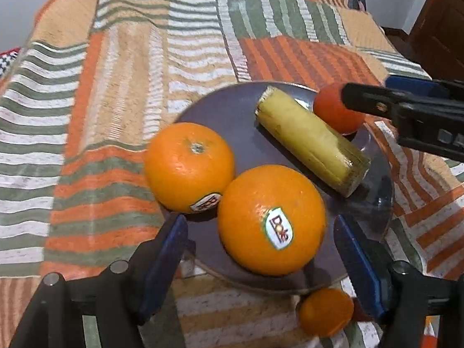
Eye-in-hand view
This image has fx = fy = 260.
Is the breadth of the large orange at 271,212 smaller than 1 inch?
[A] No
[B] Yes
[A] No
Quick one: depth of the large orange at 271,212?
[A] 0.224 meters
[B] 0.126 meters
[B] 0.126 meters
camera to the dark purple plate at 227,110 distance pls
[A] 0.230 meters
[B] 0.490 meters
[A] 0.230 meters
